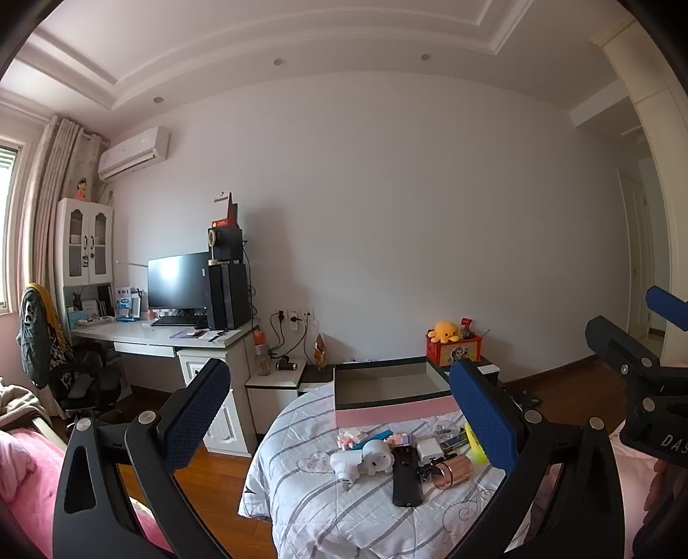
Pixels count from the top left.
**Question:** Can you tell how far pixel <381, 323> is from the camera? Tell me briefly.
**Answer:** Maybe 1.67 meters.

**Question:** Pixel <476, 339> and pixel <386, 83>: distance? Tell me briefly.
**Answer:** They're about 1.95 meters apart.

**Question:** Work out how far pixel <423, 227> is from the camera's viewpoint. Tell me briefly.
**Answer:** 1.64 meters or so.

**Question:** Has pixel <541, 232> got more than 0.85 meters of space between it and the camera? Write 1 for yes and 0 for no.
**Answer:** 1

**Question:** Not the pixel distance, the real one: how far is pixel <391, 182> from pixel <381, 323>? Tell me briefly.
**Answer:** 0.91 meters or so.

**Question:** the camera and pixel <391, 182> less than 3 meters apart? Write 1 for yes and 0 for no.
**Answer:** 1

**Question:** Report the depth value at pixel <552, 178>. Tell me briefly.
**Answer:** It's roughly 1.58 meters from the lens.

